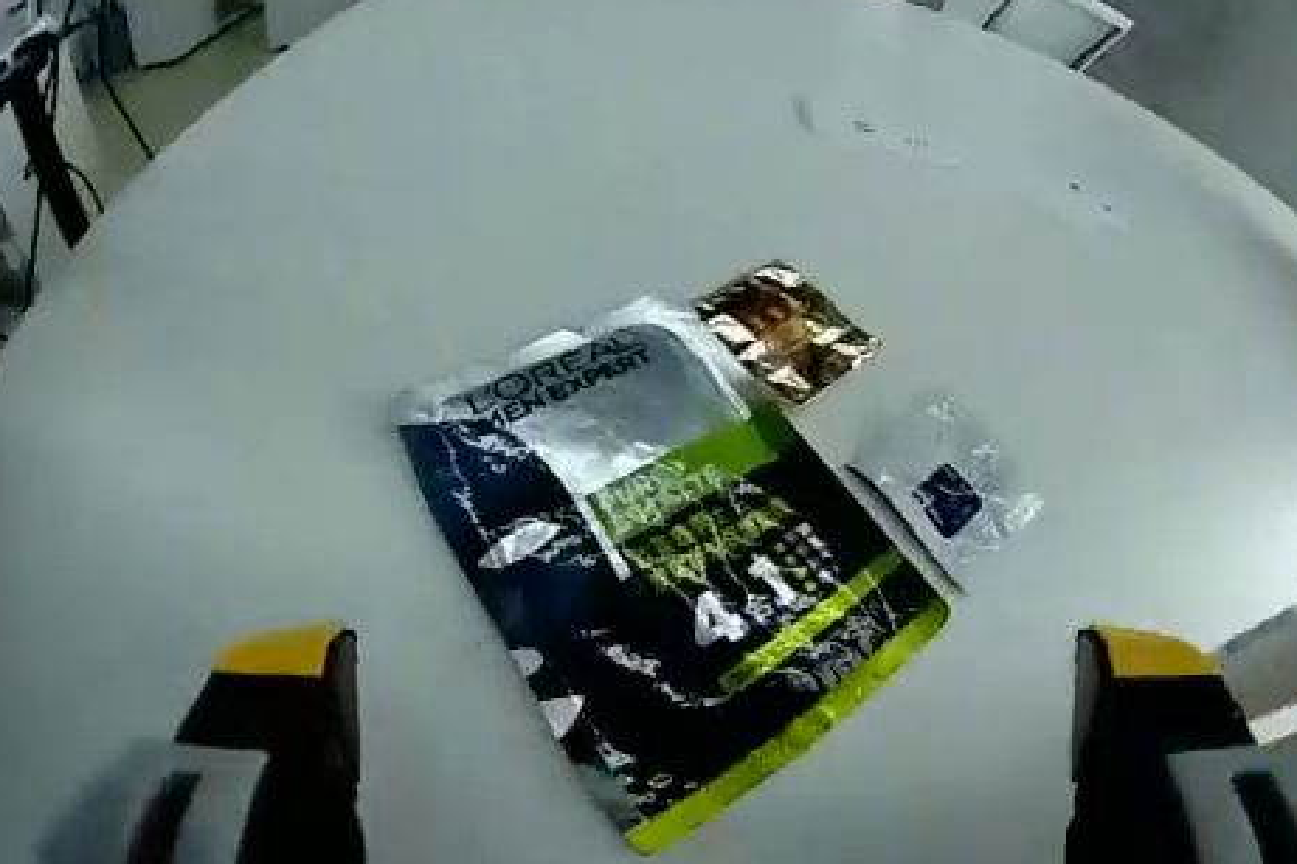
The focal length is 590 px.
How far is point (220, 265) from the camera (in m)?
0.20
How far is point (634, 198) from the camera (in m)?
0.28
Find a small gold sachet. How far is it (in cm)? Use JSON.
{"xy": [786, 327], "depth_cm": 23.8}
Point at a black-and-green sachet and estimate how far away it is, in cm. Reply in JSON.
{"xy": [665, 555], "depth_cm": 16.6}
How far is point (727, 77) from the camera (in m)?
0.40
